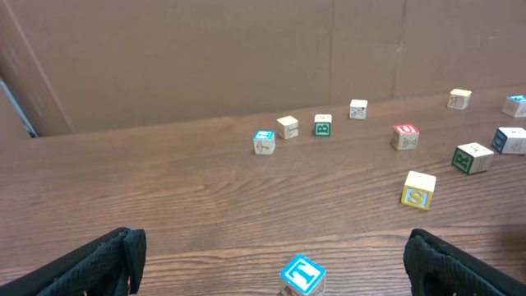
side-to-side offset of the pale cube at [472, 155] from fingertips
I need it in inches. Answer: Looks like 10.9 inches to the right.
Horizontal alignment with the blue-faced cube at [302, 275] requires moving which way, left or right? Answer: Right for the blue-faced cube at [302, 275].
Hey, is the green-marked cube at [322, 118] within 8 inches of your fingertips right now? Answer: Nope.
From the fingertips, how far forward (along the gripper axis) is the pale cube at [472, 155]? I need it in inches. Answer: 9.6 inches in the pointing direction.
From this vantage point, how far off is the blue-faced cube at [302, 275]? I need it in inches. Answer: Approximately 9.0 inches.
